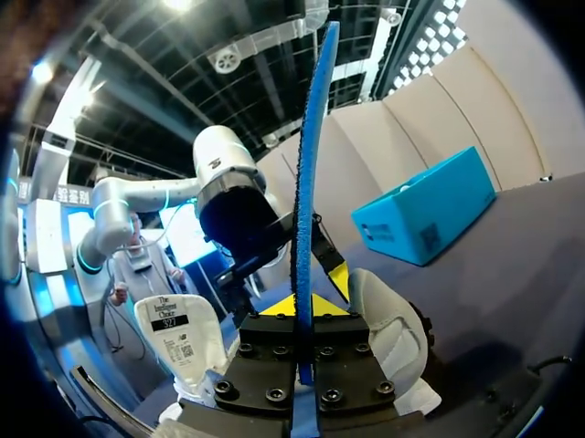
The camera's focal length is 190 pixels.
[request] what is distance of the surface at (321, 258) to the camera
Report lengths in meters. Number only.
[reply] 0.181
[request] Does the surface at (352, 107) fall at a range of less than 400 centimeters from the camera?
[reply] yep
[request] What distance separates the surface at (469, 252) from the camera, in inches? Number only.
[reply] 8.9
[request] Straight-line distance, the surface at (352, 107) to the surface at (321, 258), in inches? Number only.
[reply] 82.7
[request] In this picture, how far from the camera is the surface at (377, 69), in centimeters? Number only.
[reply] 399.3
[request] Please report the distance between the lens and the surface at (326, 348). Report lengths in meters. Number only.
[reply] 0.065
